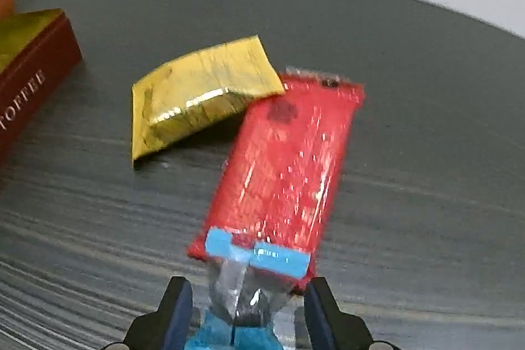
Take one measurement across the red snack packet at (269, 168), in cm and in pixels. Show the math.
Real size ~ 5.3 cm
Endpoints: (229, 157), (336, 188)
Size in the image = sqrt((336 - 229)**2 + (188 - 157)**2) = 111 px
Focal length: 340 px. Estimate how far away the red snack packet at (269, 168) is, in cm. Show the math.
Distance from the camera = focal length * real size / size in the image = 340 * 5.3 / 111 = 16.2 cm
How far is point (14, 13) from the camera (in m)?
0.362
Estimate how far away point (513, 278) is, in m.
0.144
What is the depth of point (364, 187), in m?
0.181
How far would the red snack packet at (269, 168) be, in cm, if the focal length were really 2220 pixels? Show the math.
Distance from the camera = focal length * real size / size in the image = 2220 * 5.3 / 111 = 106.0 cm
